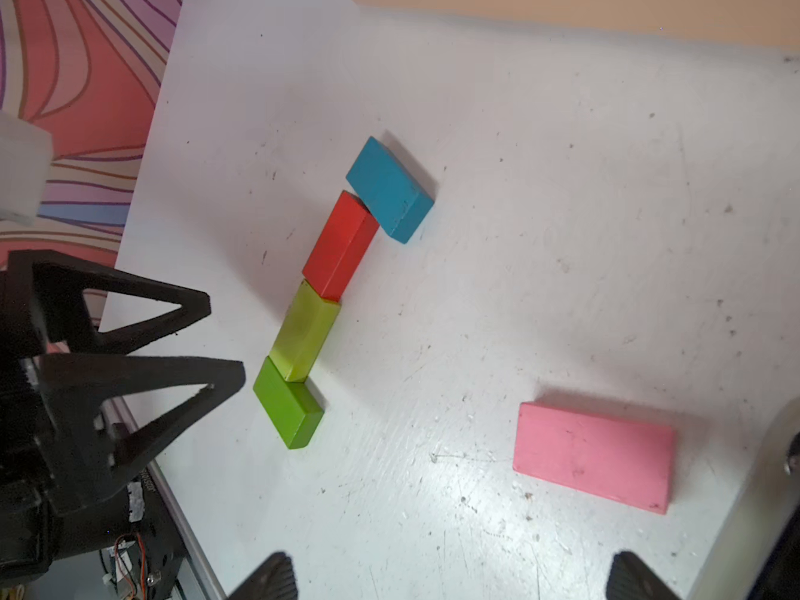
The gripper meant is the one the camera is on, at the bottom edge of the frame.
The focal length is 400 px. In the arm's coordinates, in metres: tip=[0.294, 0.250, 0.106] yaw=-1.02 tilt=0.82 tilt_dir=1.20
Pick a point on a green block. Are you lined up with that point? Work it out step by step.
Green block: at (293, 412)
Going straight down, the gripper lands at: (579, 502)
Offset right in the image ≈ -0.185 m
Offset up in the image ≈ 0.036 m
Image right, in the arm's axes = (cos(yaw), sin(yaw)) = (cos(-1.02), sin(-1.02)) = (0.523, -0.852)
Image up, in the arm's axes = (-sin(yaw), cos(yaw)) = (0.852, 0.523)
Move = offset right × image right + offset up × image up = -0.185 × (0.523, -0.852) + 0.036 × (0.852, 0.523) = (-0.066, 0.176) m
Target = tip + move = (0.294, 0.250) + (-0.066, 0.176) = (0.228, 0.426) m
Distance to move = √((-0.066)² + 0.176²) = 0.188 m
Lined up (within 0.02 m)? 0.188 ≥ 0.02, so no
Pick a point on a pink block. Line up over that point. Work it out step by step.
Pink block: at (604, 456)
Going straight down, the gripper lands at: (579, 502)
Offset right in the image ≈ 0.015 m
Offset up in the image ≈ 0.020 m
Image right, in the arm's axes = (cos(yaw), sin(yaw)) = (cos(-1.02), sin(-1.02)) = (0.523, -0.852)
Image up, in the arm's axes = (-sin(yaw), cos(yaw)) = (0.852, 0.523)
Move = offset right × image right + offset up × image up = 0.015 × (0.523, -0.852) + 0.020 × (0.852, 0.523) = (0.025, -0.002) m
Target = tip + move = (0.294, 0.250) + (0.025, -0.002) = (0.319, 0.248) m
Distance to move = √(0.025² + (-0.002)²) = 0.025 m
Already lined up (within 0.02 m)? 0.025 ≥ 0.02, so no
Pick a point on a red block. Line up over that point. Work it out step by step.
Red block: at (349, 230)
Going straight down, the gripper lands at: (579, 502)
Offset right in the image ≈ -0.133 m
Offset up in the image ≈ 0.141 m
Image right, in the arm's axes = (cos(yaw), sin(yaw)) = (cos(-1.02), sin(-1.02)) = (0.523, -0.852)
Image up, in the arm's axes = (-sin(yaw), cos(yaw)) = (0.852, 0.523)
Move = offset right × image right + offset up × image up = -0.133 × (0.523, -0.852) + 0.141 × (0.852, 0.523) = (0.051, 0.187) m
Target = tip + move = (0.294, 0.250) + (0.051, 0.187) = (0.345, 0.437) m
Distance to move = √(0.051² + 0.187²) = 0.194 m
Already lined up (within 0.02 m)? 0.194 ≥ 0.02, so no
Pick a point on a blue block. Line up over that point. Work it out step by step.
Blue block: at (397, 200)
Going straight down, the gripper lands at: (579, 502)
Offset right in the image ≈ -0.091 m
Offset up in the image ≈ 0.148 m
Image right, in the arm's axes = (cos(yaw), sin(yaw)) = (cos(-1.02), sin(-1.02)) = (0.523, -0.852)
Image up, in the arm's axes = (-sin(yaw), cos(yaw)) = (0.852, 0.523)
Move = offset right × image right + offset up × image up = -0.091 × (0.523, -0.852) + 0.148 × (0.852, 0.523) = (0.079, 0.155) m
Target = tip + move = (0.294, 0.250) + (0.079, 0.155) = (0.373, 0.405) m
Distance to move = √(0.079² + 0.155²) = 0.174 m
Already lined up (within 0.02 m)? 0.174 ≥ 0.02, so no
